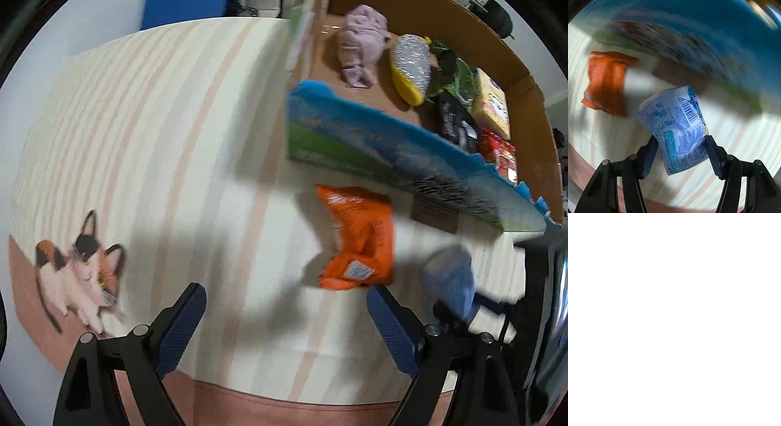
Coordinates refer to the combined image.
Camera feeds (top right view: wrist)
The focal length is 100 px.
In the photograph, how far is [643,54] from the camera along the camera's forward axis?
0.416 feet

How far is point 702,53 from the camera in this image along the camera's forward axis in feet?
0.31

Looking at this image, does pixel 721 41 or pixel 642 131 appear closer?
pixel 721 41

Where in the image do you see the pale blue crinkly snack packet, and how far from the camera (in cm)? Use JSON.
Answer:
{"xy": [677, 128], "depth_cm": 9.4}

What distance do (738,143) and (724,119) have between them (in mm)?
52

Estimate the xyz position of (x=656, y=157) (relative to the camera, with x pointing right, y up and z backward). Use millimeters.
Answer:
(-27, -74, -135)

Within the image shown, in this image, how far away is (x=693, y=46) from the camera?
0.296 ft

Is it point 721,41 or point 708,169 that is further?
point 708,169

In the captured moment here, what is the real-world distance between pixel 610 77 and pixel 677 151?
124 millimetres

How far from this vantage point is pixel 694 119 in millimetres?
99

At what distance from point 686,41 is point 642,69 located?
0.235ft

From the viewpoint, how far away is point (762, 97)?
3.97 inches

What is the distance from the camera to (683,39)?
85 millimetres

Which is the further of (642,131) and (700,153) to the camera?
(642,131)

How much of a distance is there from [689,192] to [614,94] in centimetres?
21.2

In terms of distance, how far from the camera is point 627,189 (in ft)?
0.13

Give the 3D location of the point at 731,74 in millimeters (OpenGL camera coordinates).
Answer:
(67, 40, -103)

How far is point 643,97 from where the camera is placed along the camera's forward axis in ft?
0.43
